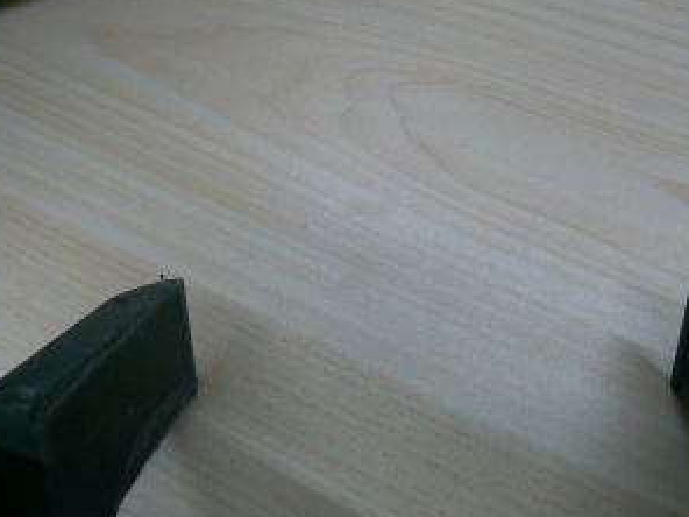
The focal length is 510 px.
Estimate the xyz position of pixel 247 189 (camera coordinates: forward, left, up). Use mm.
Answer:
(121, 22, 16)

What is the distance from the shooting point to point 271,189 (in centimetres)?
12.0

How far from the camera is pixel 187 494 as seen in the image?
9.0 cm

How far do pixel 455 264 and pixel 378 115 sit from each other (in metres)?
0.046

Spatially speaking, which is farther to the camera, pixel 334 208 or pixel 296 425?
pixel 334 208

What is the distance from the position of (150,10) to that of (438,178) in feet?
0.337

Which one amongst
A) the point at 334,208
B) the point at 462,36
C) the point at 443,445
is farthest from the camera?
the point at 462,36

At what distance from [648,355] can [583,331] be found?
0.013m

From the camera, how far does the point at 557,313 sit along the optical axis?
10.0 cm

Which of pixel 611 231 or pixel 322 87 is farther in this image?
pixel 322 87

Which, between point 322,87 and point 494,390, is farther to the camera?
point 322,87

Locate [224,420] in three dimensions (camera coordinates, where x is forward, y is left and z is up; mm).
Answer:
(96, 22, -30)

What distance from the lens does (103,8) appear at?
156 millimetres

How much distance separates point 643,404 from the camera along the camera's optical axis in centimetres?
9.1

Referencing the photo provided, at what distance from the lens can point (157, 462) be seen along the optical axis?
3.66 inches

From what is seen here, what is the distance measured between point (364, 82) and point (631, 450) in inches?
4.15

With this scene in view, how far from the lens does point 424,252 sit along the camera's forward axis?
109mm

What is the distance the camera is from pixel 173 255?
0.114 meters

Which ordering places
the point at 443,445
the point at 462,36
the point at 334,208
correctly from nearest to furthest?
the point at 443,445
the point at 334,208
the point at 462,36

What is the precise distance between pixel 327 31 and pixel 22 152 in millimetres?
85

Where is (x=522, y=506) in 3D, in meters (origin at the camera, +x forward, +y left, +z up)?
(0.085, -0.031, -0.043)

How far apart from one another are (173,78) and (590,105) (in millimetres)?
110

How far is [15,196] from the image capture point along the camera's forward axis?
0.125 m
